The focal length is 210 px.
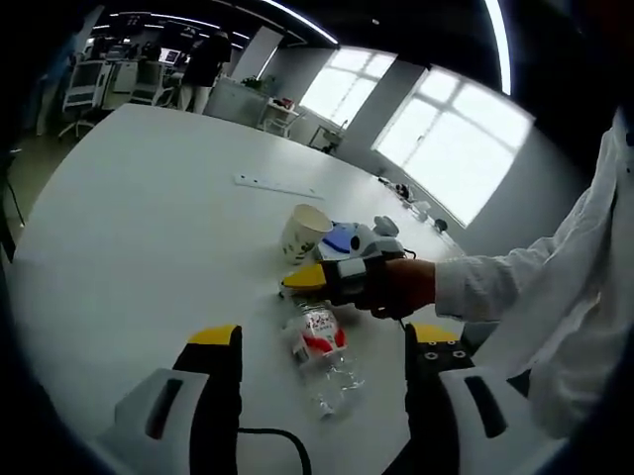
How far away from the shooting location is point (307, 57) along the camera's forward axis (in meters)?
3.942

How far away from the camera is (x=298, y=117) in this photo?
255.4 cm

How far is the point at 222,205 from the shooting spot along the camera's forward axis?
0.349 meters

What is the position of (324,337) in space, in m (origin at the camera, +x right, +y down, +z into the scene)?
(0.001, 0.102, 0.189)

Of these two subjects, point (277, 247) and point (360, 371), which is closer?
point (360, 371)

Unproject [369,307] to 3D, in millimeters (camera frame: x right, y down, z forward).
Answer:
(67, 105, 286)

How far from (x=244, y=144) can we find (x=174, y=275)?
0.594m

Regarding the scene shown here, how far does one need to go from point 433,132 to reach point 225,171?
2750 mm

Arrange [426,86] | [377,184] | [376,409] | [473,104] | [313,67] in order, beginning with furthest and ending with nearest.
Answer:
[313,67]
[426,86]
[473,104]
[377,184]
[376,409]

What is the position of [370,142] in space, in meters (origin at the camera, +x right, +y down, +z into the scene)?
(0.710, -1.393, 2.879)

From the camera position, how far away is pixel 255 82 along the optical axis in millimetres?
2690

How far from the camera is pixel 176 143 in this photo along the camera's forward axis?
41.5cm

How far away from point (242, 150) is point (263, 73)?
6.185 m

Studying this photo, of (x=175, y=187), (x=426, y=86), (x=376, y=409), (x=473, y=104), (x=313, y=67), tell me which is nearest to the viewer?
(x=376, y=409)

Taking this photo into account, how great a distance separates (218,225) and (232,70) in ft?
19.617

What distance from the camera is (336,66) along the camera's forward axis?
11.072 feet

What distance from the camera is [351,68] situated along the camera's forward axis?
313.3 cm

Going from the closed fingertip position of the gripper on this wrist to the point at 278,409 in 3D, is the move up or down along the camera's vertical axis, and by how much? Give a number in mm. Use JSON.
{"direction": "down", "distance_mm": 122}

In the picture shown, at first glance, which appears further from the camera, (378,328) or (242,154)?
(242,154)

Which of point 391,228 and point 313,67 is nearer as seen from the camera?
point 391,228

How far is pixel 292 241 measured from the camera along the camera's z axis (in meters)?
0.309

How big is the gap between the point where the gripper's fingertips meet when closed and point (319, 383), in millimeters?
123

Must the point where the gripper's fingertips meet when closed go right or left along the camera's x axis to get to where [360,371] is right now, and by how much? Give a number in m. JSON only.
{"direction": "right", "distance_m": 0.051}

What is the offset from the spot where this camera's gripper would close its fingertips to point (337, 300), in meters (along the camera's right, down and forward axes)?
(0.020, 0.034, 0.139)

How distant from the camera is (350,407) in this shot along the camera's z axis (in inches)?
7.20

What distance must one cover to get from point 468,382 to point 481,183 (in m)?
2.623

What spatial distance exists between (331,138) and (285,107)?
1.110m
